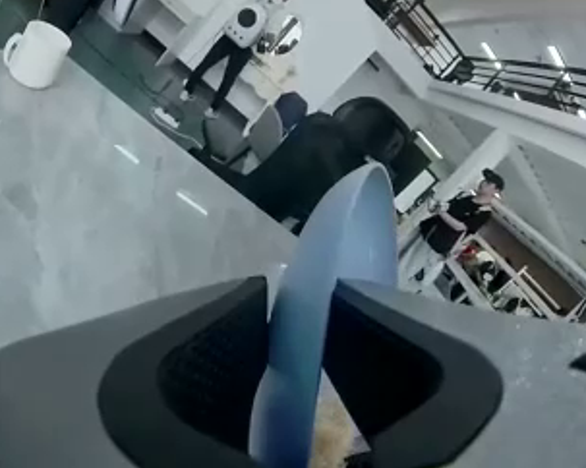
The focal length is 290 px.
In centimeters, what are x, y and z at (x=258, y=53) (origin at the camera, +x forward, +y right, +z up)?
(295.8, -43.2, 210.6)

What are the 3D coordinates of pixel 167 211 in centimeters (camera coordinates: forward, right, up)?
(47.9, -21.3, 3.0)

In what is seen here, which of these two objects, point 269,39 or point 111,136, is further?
point 269,39

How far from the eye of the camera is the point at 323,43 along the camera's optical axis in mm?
3014

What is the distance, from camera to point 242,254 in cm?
56.6

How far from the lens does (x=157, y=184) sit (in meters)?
0.50

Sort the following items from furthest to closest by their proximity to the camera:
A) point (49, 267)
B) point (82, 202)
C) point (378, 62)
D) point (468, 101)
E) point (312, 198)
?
point (378, 62) > point (468, 101) > point (312, 198) > point (82, 202) > point (49, 267)

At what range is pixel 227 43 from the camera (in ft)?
9.03

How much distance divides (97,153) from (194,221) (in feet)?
0.67

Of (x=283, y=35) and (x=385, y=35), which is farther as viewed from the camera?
(x=385, y=35)

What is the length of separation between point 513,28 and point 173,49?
5854mm

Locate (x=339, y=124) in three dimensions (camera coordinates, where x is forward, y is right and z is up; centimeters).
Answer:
(79.8, 13.7, 31.3)

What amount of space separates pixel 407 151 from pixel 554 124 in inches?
92.75

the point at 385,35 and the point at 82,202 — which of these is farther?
the point at 385,35

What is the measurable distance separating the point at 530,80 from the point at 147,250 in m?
4.98

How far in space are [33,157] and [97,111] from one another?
209 millimetres

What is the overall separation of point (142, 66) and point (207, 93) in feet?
3.08

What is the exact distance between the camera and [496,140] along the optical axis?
304.6 centimetres

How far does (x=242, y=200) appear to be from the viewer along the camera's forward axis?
27.79 inches

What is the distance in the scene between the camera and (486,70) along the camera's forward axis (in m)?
3.87

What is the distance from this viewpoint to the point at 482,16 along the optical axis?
389.0cm

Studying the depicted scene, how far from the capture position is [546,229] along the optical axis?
13.650 ft

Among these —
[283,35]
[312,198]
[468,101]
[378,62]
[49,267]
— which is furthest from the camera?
[378,62]
